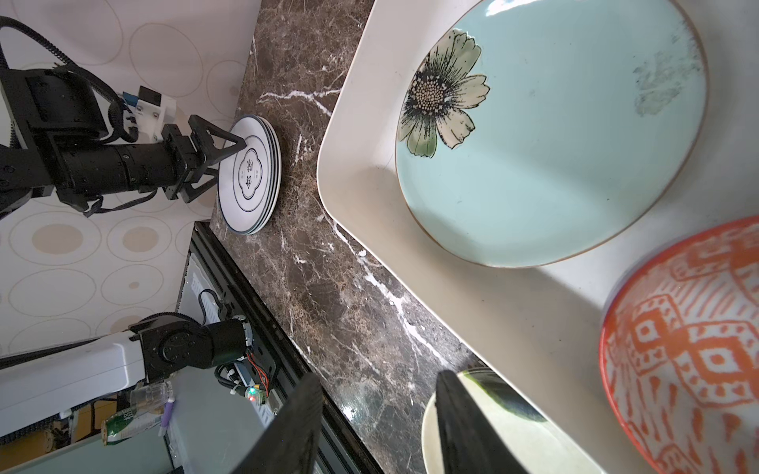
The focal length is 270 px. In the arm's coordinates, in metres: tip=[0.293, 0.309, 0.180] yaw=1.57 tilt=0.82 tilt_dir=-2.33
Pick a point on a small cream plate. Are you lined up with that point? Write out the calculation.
Small cream plate: at (531, 444)
Spot straight below the gripper: (495, 306)
Error right in the image ≈ 0.024 m
Error up in the image ≈ -0.099 m
Image right, in the arm's axes = (cos(yaw), sin(yaw)) = (cos(1.57), sin(1.57)) = (0.001, 1.000)
Image up, in the arm's axes = (-sin(yaw), cos(yaw)) = (-1.000, 0.001)
Move = error right · image right + error up · image up = 0.024 · (0.001, 1.000) + (-0.099) · (-1.000, 0.001) = (0.099, 0.024) m
Goal = tip + move = (0.293, 0.309) + (0.099, 0.024) = (0.392, 0.333) m
Length of the move = √(0.099² + 0.024²) = 0.102 m
Lined up (within 0.02 m)? 0.102 ≥ 0.02, so no
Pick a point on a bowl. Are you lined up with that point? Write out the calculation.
Bowl: at (690, 348)
Spot straight below the gripper: (495, 306)
Error right in the image ≈ 0.102 m
Error up in the image ≈ -0.002 m
Image right, in the arm's axes = (cos(yaw), sin(yaw)) = (cos(1.57), sin(1.57)) = (0.001, 1.000)
Image up, in the arm's axes = (-sin(yaw), cos(yaw)) = (-1.000, 0.001)
Move = error right · image right + error up · image up = 0.102 · (0.001, 1.000) + (-0.002) · (-1.000, 0.001) = (0.002, 0.102) m
Goal = tip + move = (0.293, 0.309) + (0.002, 0.102) = (0.295, 0.411) m
Length of the move = √(0.002² + 0.102²) = 0.102 m
Lined up (within 0.02 m)? 0.102 ≥ 0.02, so no
